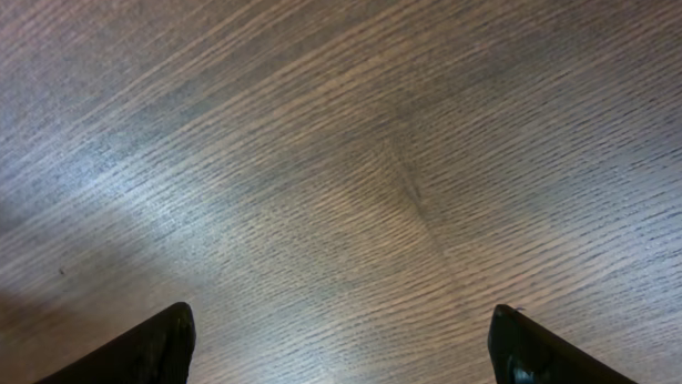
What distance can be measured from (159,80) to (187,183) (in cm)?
4.5

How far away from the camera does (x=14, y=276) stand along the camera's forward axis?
17.8 centimetres

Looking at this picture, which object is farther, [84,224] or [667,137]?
[84,224]

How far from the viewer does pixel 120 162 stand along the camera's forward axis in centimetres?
15.9

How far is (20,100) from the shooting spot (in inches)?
6.07

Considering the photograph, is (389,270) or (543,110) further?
(389,270)

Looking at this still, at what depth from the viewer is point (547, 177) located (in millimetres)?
149

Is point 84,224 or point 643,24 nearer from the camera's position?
point 643,24

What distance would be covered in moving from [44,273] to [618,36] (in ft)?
0.90

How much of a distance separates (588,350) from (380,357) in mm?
98

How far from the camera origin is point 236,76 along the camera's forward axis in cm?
14.6

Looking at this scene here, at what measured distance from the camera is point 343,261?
16.4 cm

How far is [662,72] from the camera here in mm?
135

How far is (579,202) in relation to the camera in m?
0.15

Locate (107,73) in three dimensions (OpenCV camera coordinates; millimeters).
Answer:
(-98, -49, 149)

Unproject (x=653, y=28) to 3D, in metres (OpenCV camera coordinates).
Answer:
(0.116, -0.061, 0.132)

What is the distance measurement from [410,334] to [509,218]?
0.234 ft

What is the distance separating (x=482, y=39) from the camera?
0.448 feet

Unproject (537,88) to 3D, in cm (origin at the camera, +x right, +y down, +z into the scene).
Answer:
(7.7, -4.1, 14.0)

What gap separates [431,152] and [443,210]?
0.03m

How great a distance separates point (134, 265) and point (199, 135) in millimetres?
73
